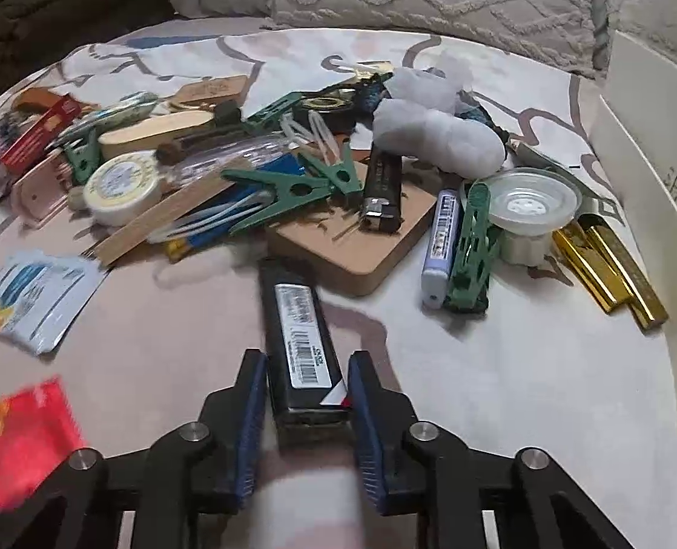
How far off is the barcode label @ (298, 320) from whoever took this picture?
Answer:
Around 13.8 cm.
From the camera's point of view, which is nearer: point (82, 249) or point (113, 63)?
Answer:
Point (82, 249) is closer.
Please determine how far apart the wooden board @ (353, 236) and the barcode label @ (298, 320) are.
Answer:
~4.9 cm
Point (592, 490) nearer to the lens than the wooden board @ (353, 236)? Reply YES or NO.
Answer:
YES.
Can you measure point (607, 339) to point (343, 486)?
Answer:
They're about 13.4 cm apart.
